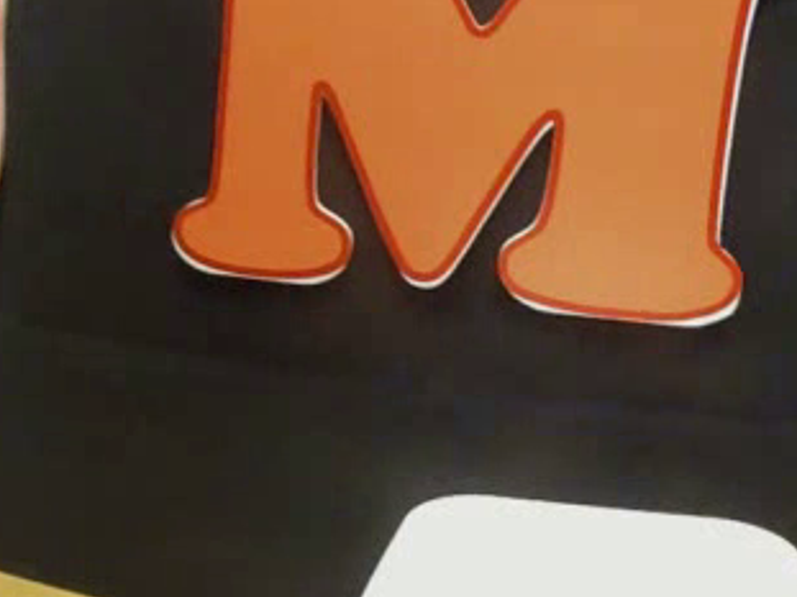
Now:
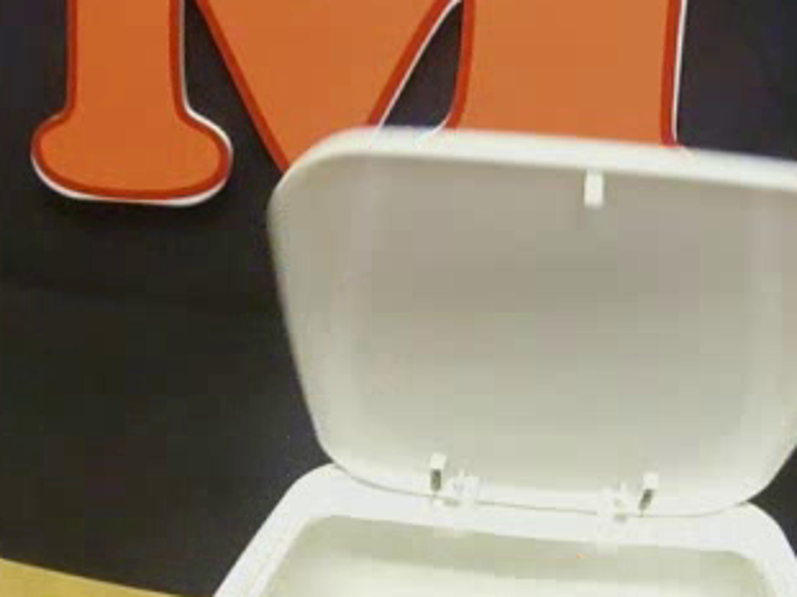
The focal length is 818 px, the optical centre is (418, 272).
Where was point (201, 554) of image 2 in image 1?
[282, 596]
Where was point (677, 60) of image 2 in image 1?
[722, 181]
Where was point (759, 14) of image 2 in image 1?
[791, 139]
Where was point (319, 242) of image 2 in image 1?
moved
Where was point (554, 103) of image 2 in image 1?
[623, 215]
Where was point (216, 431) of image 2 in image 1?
[311, 485]
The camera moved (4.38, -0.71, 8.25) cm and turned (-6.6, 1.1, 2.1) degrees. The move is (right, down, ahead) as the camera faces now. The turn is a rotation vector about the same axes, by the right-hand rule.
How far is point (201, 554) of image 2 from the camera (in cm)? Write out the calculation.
Same point in image 1: (282, 596)
Lens distortion: too large to triangulate
Estimated depth ~ 53.6 cm
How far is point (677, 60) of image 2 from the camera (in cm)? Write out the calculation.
Same point in image 1: (722, 181)
Lens distortion: too large to triangulate
Estimated depth ~ 36.1 cm
